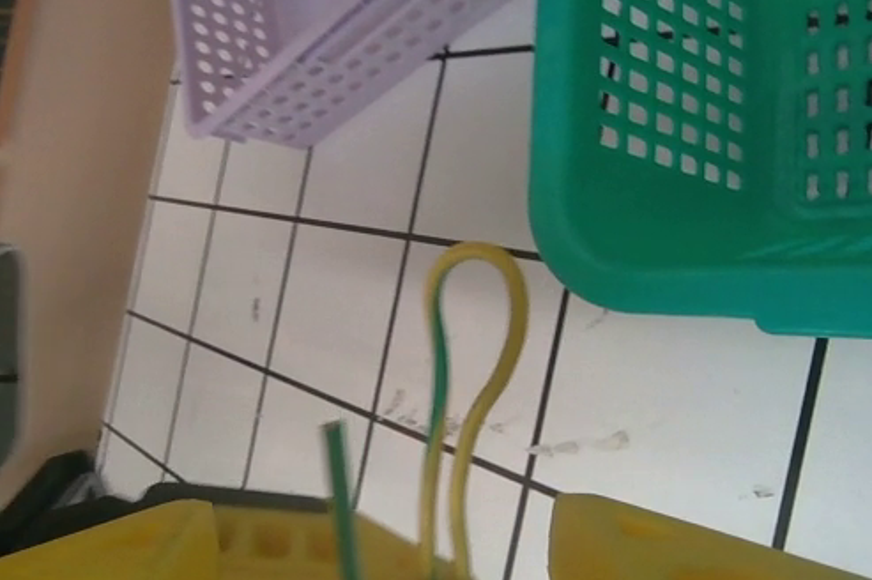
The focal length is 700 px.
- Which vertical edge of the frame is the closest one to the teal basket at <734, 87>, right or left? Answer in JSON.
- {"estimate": "right"}
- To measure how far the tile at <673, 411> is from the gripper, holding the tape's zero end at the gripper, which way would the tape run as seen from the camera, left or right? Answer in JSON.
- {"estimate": "right"}
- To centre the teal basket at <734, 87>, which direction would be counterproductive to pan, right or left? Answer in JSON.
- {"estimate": "left"}
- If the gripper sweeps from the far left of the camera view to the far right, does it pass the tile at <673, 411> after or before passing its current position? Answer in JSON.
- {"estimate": "after"}
